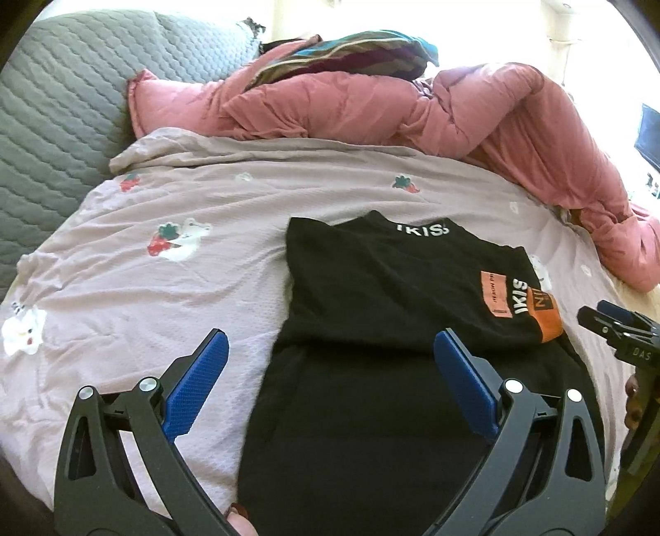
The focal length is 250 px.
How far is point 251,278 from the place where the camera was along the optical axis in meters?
0.28

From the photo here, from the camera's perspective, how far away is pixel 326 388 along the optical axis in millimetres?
182

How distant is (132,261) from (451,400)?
1.313 feet

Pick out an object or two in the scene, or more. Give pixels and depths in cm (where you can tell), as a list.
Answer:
- striped cloth [351, 54]: 47.3 cm
- grey quilted cover [54, 107]
- bunched pink duvet [474, 107]: 43.8 cm
- bed sheet [165, 289]: 24.4 cm

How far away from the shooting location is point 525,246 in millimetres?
383

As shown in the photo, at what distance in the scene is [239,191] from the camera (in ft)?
1.32

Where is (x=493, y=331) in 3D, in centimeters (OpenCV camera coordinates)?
(17.1, 7.1, 21.8)

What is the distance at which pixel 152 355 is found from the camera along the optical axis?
18.5cm

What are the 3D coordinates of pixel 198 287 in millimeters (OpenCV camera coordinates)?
(-146, 27, 255)

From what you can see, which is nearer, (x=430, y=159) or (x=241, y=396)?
(x=241, y=396)

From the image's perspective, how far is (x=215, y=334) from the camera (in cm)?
10.2

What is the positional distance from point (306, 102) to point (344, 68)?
0.556ft

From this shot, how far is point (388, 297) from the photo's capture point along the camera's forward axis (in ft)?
0.80

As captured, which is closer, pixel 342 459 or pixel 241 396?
pixel 342 459

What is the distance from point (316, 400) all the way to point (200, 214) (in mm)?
311

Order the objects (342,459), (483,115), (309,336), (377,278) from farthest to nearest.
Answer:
(483,115)
(377,278)
(309,336)
(342,459)

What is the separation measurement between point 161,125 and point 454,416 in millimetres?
780

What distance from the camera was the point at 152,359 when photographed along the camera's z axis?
182 millimetres
